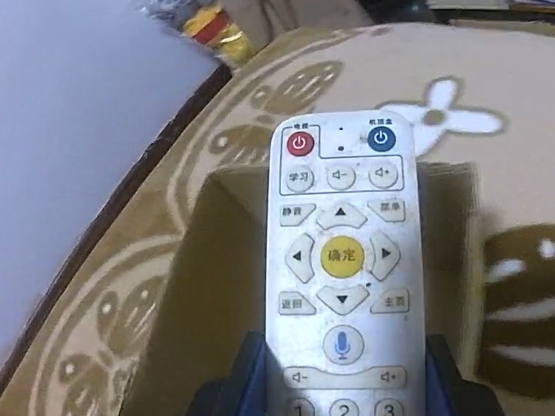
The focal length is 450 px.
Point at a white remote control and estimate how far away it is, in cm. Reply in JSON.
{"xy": [346, 324], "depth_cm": 11.3}
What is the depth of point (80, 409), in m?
0.343
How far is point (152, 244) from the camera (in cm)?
42.5
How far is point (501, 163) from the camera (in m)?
0.311
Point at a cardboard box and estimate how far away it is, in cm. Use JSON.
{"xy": [217, 314], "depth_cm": 24.5}
